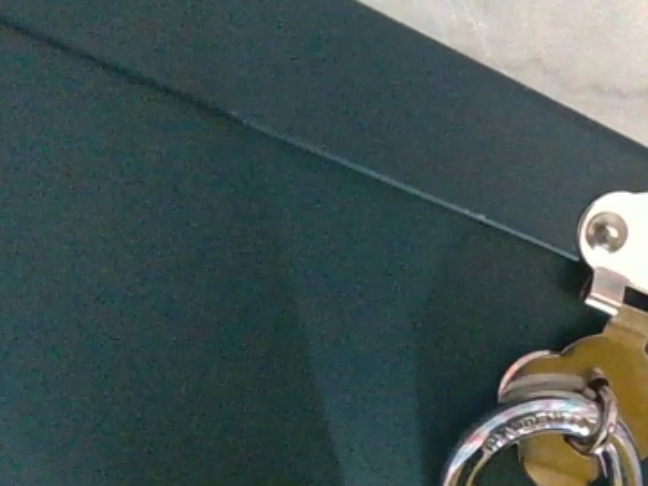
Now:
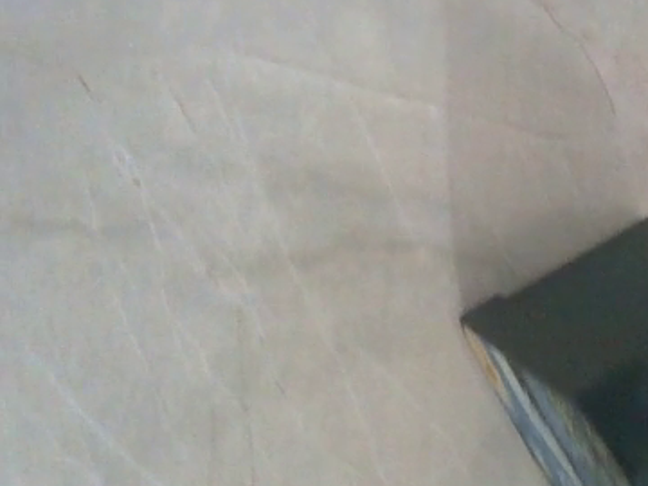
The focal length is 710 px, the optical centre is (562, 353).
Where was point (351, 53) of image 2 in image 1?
out of view
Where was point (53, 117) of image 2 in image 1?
out of view
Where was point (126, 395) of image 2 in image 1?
out of view
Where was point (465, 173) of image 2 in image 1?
out of view
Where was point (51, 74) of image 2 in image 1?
out of view
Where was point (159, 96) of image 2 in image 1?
out of view
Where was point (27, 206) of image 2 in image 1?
out of view
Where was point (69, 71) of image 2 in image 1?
out of view
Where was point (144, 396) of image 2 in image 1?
out of view
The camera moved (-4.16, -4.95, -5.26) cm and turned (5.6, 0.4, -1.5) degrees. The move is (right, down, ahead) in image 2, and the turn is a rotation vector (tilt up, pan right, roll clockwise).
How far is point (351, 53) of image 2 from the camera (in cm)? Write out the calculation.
Match in image 1: out of view, so can't triangulate
Depth by eye ≈ 21.1 cm
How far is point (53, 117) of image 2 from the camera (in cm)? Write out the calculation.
Match in image 1: out of view, so can't triangulate
Depth by eye ≈ 19.1 cm
